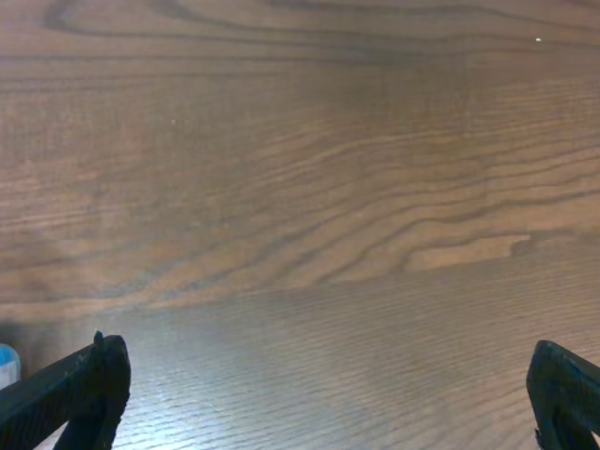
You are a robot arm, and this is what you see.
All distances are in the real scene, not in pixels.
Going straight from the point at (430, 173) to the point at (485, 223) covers 6.7 cm.
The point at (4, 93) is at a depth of 35.5 cm.
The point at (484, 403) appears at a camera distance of 33.8 cm.
